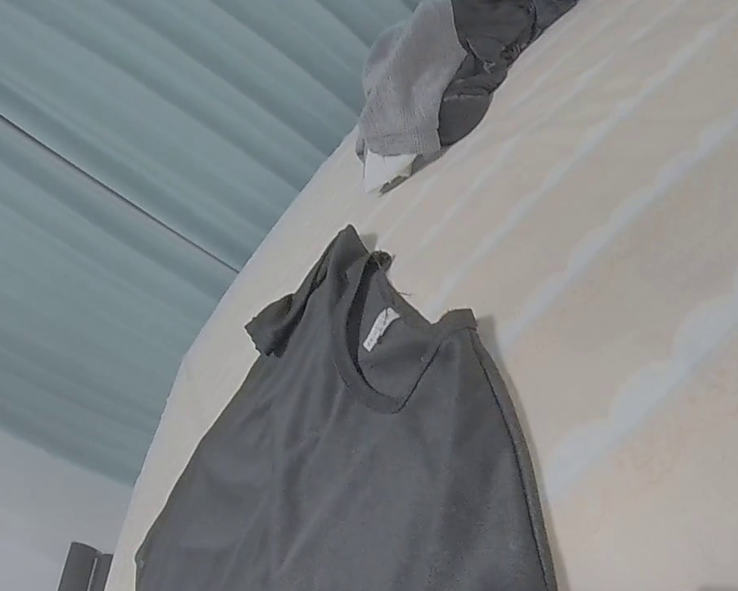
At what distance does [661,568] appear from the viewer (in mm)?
76

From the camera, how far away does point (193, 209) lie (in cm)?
168.8

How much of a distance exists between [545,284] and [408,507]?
0.386 feet

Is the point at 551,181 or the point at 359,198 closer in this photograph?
the point at 551,181

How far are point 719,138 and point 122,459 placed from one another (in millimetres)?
2852

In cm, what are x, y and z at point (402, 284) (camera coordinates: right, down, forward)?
(2.4, -0.8, 31.2)

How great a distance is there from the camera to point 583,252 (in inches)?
6.93

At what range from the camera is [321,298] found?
1.361ft

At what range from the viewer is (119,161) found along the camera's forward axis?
156.9 centimetres

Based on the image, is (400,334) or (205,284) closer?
(400,334)

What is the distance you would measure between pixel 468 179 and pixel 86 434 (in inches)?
102.11

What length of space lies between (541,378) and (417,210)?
0.834ft

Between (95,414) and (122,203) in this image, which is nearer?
(122,203)

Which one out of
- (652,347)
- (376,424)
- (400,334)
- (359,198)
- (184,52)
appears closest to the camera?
(652,347)

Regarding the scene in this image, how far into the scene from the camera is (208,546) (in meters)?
0.336

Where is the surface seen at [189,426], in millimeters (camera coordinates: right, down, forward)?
(-325, 216, 721)

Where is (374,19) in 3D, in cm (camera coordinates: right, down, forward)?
(-1.9, -97.3, 143.1)

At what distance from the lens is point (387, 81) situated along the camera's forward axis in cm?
41.4

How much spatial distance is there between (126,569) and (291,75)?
1520mm

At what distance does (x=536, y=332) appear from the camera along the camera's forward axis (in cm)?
17.0

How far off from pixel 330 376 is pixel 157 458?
835mm

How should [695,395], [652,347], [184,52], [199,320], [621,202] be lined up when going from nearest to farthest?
[695,395], [652,347], [621,202], [184,52], [199,320]

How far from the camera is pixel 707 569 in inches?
2.61
